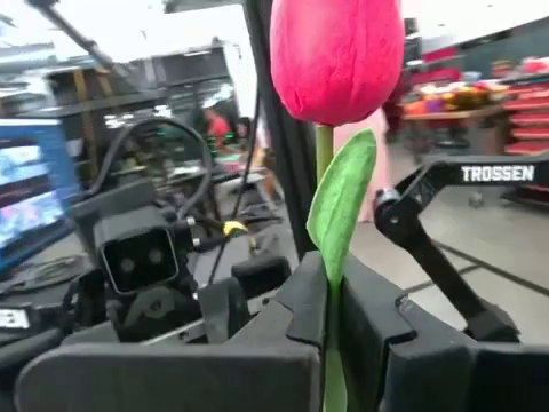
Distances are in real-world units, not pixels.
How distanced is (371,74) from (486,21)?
17.957 ft

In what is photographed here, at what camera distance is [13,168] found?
1.14 m

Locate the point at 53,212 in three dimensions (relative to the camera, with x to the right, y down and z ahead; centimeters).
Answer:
(-74.7, 2.2, 129.5)

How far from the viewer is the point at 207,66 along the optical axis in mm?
5158

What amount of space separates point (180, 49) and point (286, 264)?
5.24 meters

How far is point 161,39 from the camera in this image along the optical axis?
4788 mm

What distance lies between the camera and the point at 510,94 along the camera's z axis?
3468 mm

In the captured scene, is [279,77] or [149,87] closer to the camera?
[279,77]

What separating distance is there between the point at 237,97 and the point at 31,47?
2.50 m

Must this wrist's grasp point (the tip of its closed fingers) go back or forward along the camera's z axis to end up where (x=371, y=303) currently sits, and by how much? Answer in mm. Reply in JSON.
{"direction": "back", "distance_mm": 37}

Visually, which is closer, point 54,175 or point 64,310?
point 64,310

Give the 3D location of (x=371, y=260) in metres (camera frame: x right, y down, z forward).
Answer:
(0.872, 0.488, 3.282)

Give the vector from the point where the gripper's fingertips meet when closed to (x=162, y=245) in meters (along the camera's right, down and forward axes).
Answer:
(-0.088, 0.005, 0.133)

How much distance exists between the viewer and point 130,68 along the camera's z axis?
4.91m

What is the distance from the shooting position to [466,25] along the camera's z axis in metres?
4.61

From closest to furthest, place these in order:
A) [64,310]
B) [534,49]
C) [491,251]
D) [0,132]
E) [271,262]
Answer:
[271,262] < [64,310] < [0,132] < [491,251] < [534,49]

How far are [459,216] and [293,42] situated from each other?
4.14 metres

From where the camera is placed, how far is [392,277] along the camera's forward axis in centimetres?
285.6

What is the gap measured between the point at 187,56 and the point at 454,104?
349.1 cm

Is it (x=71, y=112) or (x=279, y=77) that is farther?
(x=71, y=112)

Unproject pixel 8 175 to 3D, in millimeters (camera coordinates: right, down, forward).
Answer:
(-772, -88, 1119)

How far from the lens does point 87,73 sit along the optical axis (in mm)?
4847

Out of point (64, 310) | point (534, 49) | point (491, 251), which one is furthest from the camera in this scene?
point (534, 49)

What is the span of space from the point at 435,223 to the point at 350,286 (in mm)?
4003

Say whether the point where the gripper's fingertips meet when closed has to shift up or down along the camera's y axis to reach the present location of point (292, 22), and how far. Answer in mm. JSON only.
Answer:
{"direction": "up", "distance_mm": 61}

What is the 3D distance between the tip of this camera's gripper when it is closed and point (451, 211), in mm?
4301

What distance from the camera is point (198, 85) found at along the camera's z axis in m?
5.15
